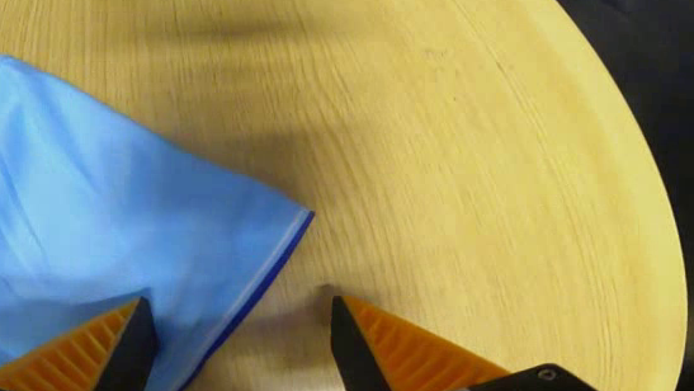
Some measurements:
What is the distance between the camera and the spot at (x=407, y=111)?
Close to 6.9 in.
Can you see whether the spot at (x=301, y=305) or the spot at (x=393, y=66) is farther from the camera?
The spot at (x=393, y=66) is farther.
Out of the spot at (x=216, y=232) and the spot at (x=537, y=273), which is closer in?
That's the spot at (x=216, y=232).
